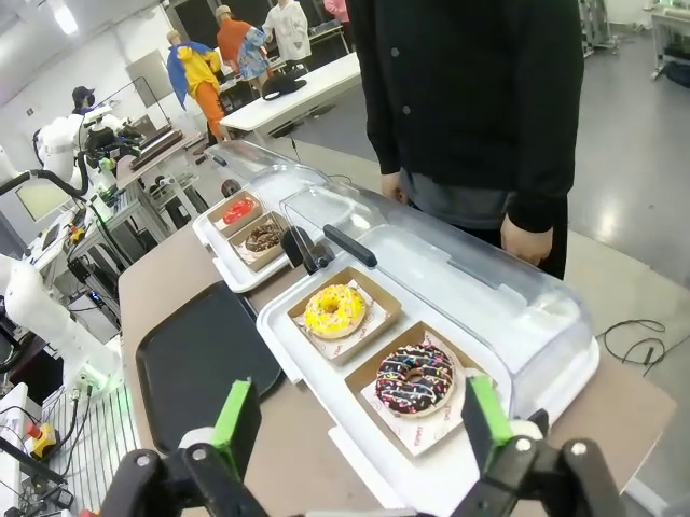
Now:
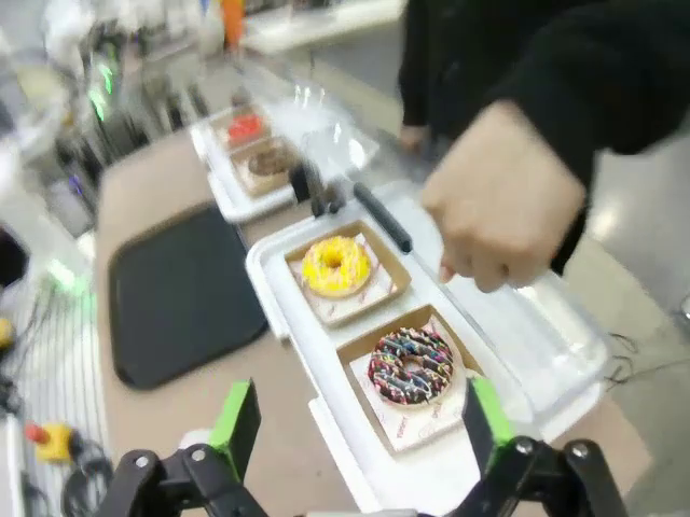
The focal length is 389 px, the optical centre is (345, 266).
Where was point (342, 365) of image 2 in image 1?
[352, 393]
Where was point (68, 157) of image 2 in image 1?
[84, 271]
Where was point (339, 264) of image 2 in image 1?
[336, 308]
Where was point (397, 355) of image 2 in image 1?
[398, 371]
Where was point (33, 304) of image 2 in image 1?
[73, 407]
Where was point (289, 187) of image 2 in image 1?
[284, 255]
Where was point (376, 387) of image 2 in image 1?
[386, 403]
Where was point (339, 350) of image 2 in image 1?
[347, 380]
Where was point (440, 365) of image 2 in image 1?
[438, 370]
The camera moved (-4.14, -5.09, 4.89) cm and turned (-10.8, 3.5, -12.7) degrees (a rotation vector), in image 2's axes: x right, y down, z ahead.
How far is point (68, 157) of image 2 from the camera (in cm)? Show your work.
In image 1: (84, 271)
Lens distortion: too large to triangulate
Estimated depth ≈ 172.8 cm
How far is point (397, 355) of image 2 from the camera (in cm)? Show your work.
In image 1: (398, 371)
Lens distortion: small
Without the rotation = (398, 371) rotated by (10.8, -3.5, 12.7) degrees = (357, 302)
Parallax in y = 302 − 355 = -53 px
Pixels from centre = 302 − 266 = 36 px
Depth = (focal length × move down − pixels from centre × move ahead) ÷ parallax = (389 × (-5.09) − 36 × 4.89) ÷ (-53) = (-1980.01 − 176.04) ÷ (-53) = -2156.05 ÷ (-53) = 40.7 cm
